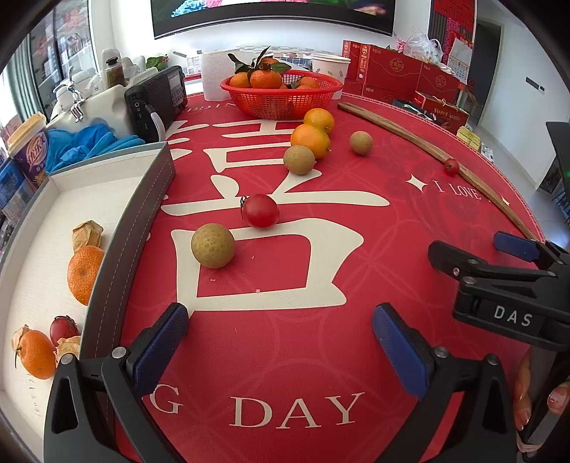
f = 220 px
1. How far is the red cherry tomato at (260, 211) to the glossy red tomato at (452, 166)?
23.2 centimetres
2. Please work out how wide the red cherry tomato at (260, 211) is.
2.3 centimetres
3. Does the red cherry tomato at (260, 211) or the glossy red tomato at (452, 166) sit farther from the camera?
the glossy red tomato
